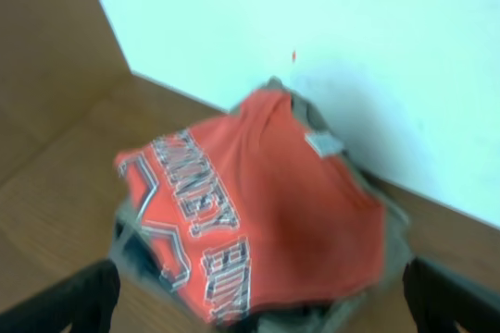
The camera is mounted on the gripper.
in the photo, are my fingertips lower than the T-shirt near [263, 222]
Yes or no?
yes
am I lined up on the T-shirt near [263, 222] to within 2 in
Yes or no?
no
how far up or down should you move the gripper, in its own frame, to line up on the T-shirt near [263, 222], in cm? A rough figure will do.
10 cm down
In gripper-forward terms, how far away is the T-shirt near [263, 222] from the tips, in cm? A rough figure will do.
17 cm
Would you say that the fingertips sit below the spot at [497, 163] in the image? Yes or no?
yes
